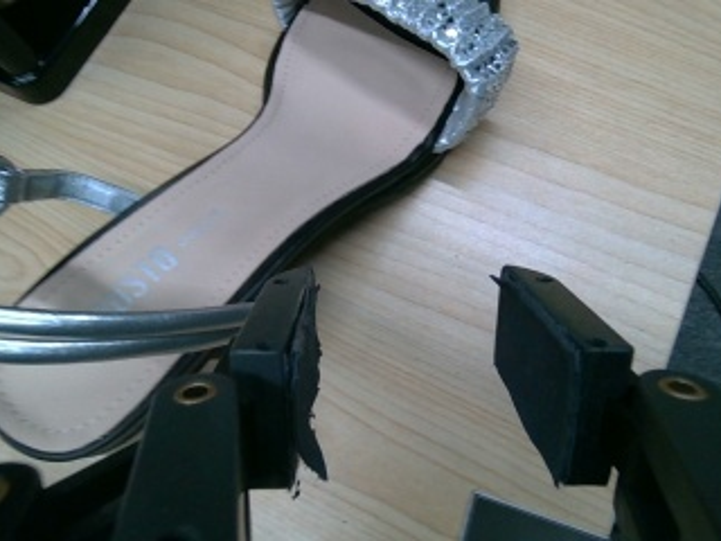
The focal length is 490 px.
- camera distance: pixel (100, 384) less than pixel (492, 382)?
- Yes
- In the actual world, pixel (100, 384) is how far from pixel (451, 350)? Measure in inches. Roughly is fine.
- 4 inches
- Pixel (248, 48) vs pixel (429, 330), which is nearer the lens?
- Pixel (429, 330)
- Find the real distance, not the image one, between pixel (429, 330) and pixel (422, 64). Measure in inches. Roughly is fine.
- 4 inches
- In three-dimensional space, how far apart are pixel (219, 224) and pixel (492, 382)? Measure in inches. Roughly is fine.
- 4 inches
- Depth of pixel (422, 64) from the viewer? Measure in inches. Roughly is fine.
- 7 inches
